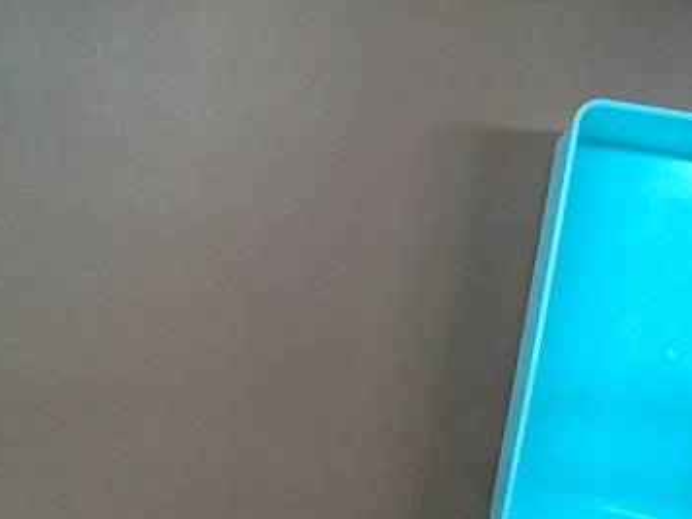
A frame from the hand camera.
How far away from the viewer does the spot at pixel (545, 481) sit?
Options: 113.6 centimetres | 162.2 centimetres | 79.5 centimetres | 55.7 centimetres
55.7 centimetres

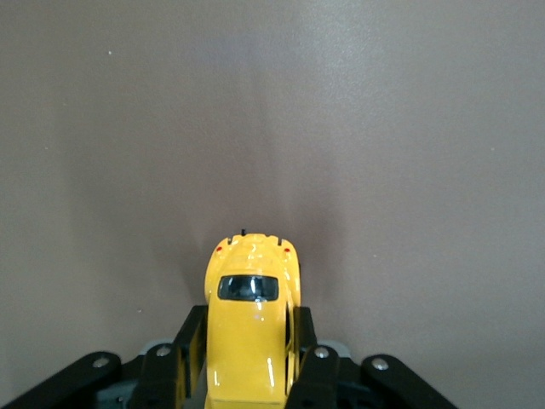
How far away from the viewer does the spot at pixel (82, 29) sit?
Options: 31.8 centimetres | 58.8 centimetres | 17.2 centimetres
17.2 centimetres

